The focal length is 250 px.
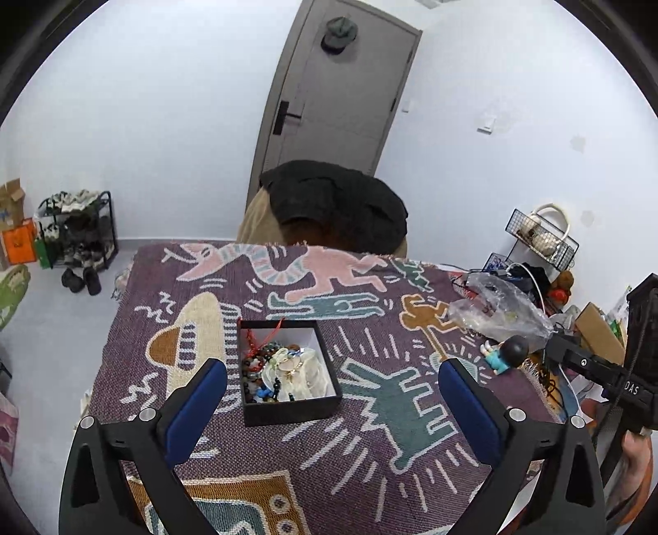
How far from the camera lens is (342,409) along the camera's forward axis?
0.294m

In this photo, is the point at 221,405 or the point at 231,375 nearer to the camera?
the point at 221,405

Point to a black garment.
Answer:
(337,206)

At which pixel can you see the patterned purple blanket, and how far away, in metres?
(370, 431), 0.277 metres

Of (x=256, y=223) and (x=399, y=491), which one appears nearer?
(x=399, y=491)

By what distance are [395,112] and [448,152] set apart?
669mm

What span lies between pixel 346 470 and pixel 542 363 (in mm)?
507

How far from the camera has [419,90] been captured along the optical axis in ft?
4.015

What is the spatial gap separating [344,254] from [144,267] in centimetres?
42.4

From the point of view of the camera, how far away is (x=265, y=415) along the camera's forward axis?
0.228 meters

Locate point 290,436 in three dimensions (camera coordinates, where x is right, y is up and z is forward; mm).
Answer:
(-45, -169, 247)

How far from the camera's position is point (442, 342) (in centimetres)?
45.2

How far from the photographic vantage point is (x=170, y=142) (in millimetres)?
1142

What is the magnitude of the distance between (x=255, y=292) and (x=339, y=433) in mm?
269

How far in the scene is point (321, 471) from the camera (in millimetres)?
220

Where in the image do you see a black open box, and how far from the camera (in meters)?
(287,408), 0.230 meters

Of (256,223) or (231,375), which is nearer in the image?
(231,375)

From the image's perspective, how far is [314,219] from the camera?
670mm

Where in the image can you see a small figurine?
(506, 353)

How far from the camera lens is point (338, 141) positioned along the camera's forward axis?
5.040ft

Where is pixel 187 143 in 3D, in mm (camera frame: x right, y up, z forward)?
(-888, 879, 1195)

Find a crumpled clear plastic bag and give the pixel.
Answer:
(497, 309)
